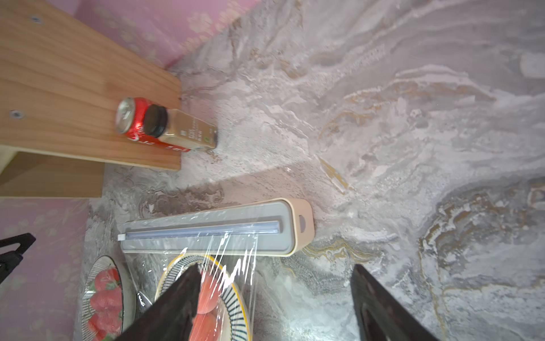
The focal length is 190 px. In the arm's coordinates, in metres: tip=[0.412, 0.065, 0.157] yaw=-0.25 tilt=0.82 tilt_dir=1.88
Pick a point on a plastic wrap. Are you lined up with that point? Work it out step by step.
Plastic wrap: at (233, 266)
Going straight down, the gripper lands at: (338, 239)
Gap right in the picture ≈ -0.160 m
Gap up in the picture ≈ -0.049 m
Picture right, in the arm's axes = (cos(yaw), sin(yaw)) = (cos(-0.25), sin(-0.25)) = (0.969, -0.247)
Picture up, in the arm's axes = (-sin(yaw), cos(yaw)) = (0.247, 0.969)
Move = gap right × picture right + gap up × picture up = -0.160 × (0.969, -0.247) + (-0.049) × (0.247, 0.969) = (-0.167, -0.008) m
New position = tip + move = (0.412, 0.065) + (-0.167, -0.008) = (0.245, 0.057) m
Distance to move = √((-0.167)² + (-0.008)²) = 0.167 m
Lined up (within 0.02 m)? 0.167 ≥ 0.02, so no
